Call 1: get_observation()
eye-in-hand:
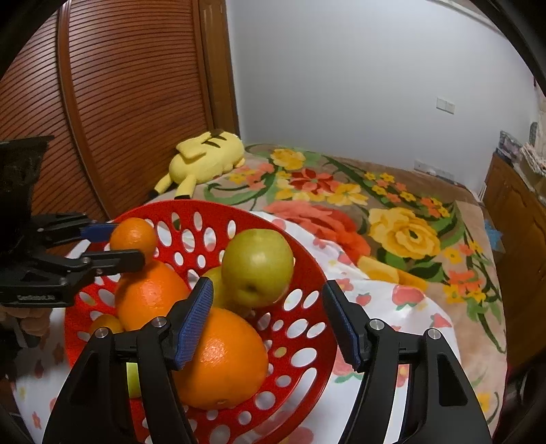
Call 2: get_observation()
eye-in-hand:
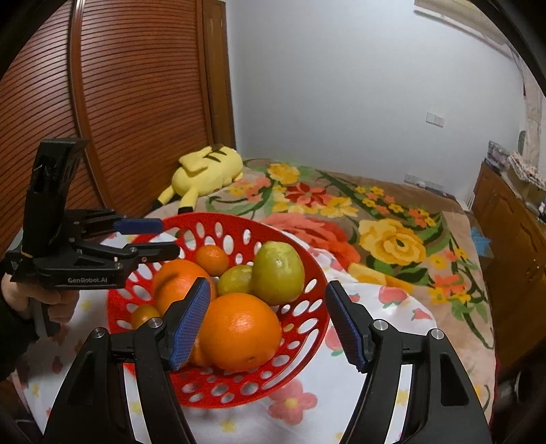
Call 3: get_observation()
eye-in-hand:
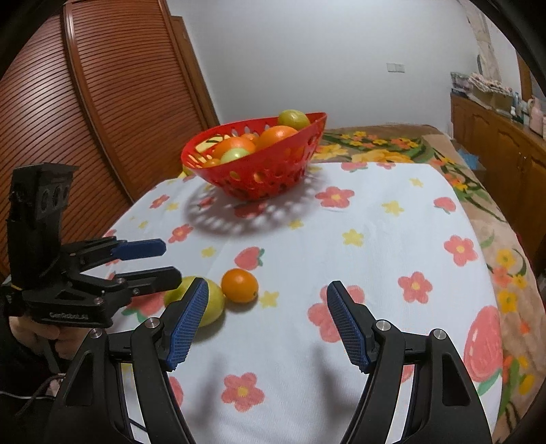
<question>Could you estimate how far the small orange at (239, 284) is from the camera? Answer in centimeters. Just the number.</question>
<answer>18</answer>
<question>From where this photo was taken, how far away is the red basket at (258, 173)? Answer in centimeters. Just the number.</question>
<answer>26</answer>
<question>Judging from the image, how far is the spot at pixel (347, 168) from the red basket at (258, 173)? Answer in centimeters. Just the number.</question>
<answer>17</answer>
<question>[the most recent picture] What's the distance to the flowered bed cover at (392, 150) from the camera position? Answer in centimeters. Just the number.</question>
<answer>90</answer>
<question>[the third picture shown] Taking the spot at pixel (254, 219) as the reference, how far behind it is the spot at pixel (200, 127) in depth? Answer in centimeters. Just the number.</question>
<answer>92</answer>
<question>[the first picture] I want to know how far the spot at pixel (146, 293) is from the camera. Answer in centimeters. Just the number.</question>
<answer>15</answer>
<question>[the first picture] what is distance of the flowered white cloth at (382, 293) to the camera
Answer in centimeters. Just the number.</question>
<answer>38</answer>
